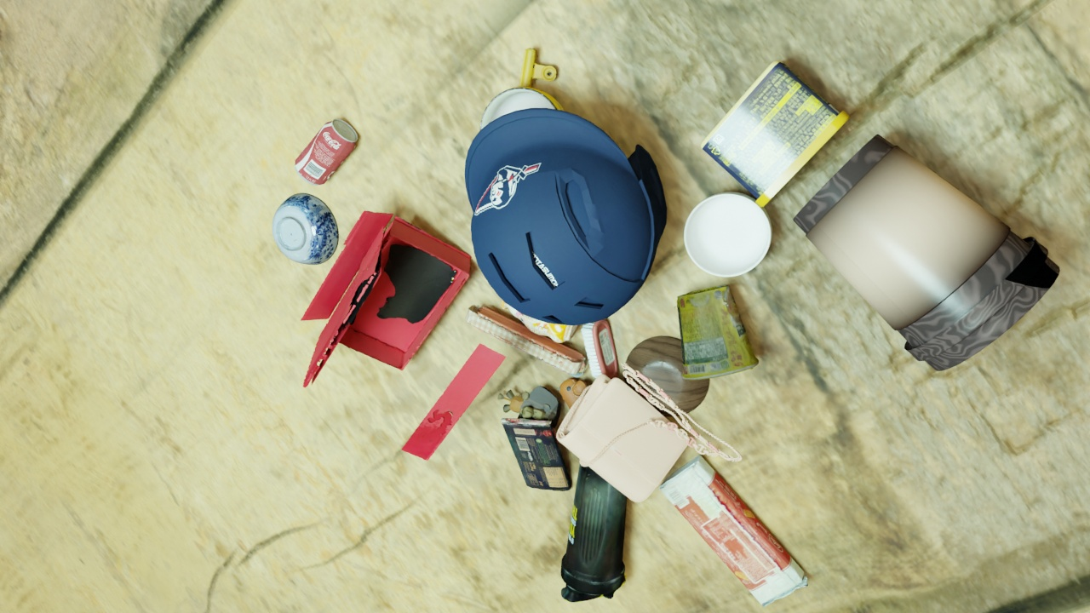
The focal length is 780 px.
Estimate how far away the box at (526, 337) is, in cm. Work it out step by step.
Edge pixels: (468, 309), (585, 369)
Real size: about 18.7 cm
Size in pixels = sqrt((585 - 468)^2 + (369 - 309)^2) = 131 px
Depth = focal length * real size / size in pixels = 780 * 18.7 / 131 = 111.3 cm
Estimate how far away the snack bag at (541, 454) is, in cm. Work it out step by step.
Edge pixels: (503, 419), (568, 489)
Real size: about 14.2 cm
Size in pixels = sqrt((568 - 503)^2 + (489 - 419)^2) = 96 px
Depth = focal length * real size / size in pixels = 780 * 14.2 / 96 = 115.4 cm
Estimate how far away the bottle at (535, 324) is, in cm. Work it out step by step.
Edge pixels: (503, 307), (576, 331)
Real size: about 10.7 cm
Size in pixels = sqrt((576 - 503)^2 + (331 - 307)^2) = 77 px
Depth = focal length * real size / size in pixels = 780 * 10.7 / 77 = 108.4 cm
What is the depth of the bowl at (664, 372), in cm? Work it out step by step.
Edge pixels: (636, 345), (703, 400)
Real size: about 11.9 cm
Size in pixels = sqrt((703 - 636)^2 + (400 - 345)^2) = 87 px
Depth = focal length * real size / size in pixels = 780 * 11.9 / 87 = 106.7 cm
